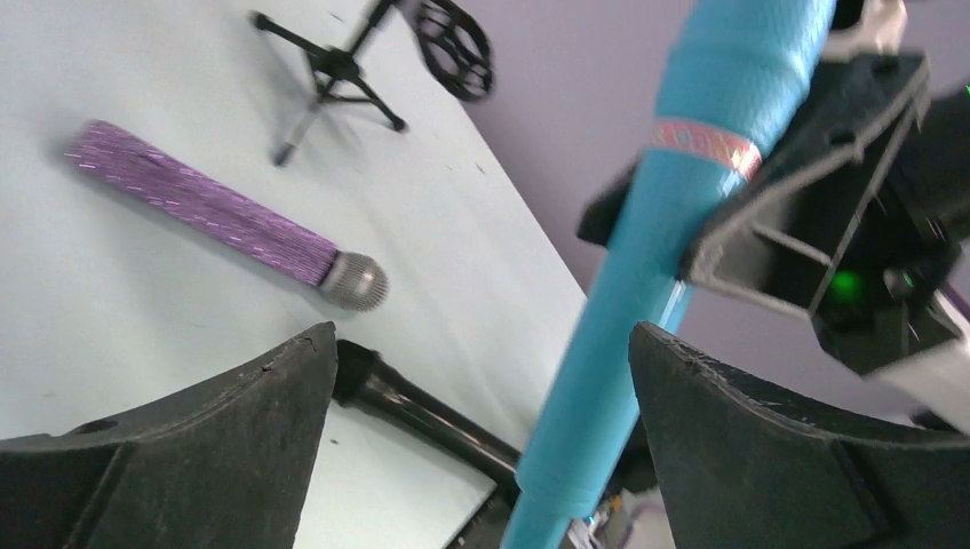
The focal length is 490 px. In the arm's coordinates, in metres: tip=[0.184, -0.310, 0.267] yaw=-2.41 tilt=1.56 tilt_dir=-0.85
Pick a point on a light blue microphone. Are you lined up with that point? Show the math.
Light blue microphone: at (742, 62)
Going straight down, the gripper lands at: (210, 509)
Offset right in the picture ≈ 0.023 m
Offset up in the picture ≈ 0.061 m
Picture right, in the arm's axes = (cos(yaw), sin(yaw)) = (cos(-2.41), sin(-2.41)) = (-0.744, -0.668)
Picture up, in the arm's axes = (-sin(yaw), cos(yaw)) = (0.668, -0.744)
Move = offset right × picture right + offset up × picture up = 0.023 × (-0.744, -0.668) + 0.061 × (0.668, -0.744) = (0.024, -0.061) m
Target = tip + move = (0.184, -0.310) + (0.024, -0.061) = (0.208, -0.371) m
Distance to move = √(0.024² + (-0.061)²) = 0.066 m
Lined up (within 0.02 m)? 0.066 ≥ 0.02, so no
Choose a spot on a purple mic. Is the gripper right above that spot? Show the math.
Purple mic: at (109, 153)
Going straight down, the gripper lands at: (210, 509)
Offset right in the picture ≈ -0.144 m
Offset up in the picture ≈ 0.193 m
Picture right, in the arm's axes = (cos(yaw), sin(yaw)) = (cos(-2.41), sin(-2.41)) = (-0.744, -0.668)
Picture up, in the arm's axes = (-sin(yaw), cos(yaw)) = (0.668, -0.744)
Move = offset right × picture right + offset up × picture up = -0.144 × (-0.744, -0.668) + 0.193 × (0.668, -0.744) = (0.236, -0.047) m
Target = tip + move = (0.184, -0.310) + (0.236, -0.047) = (0.420, -0.357) m
Distance to move = √(0.236² + (-0.047)²) = 0.241 m
Lined up (within 0.02 m)? 0.241 ≥ 0.02, so no
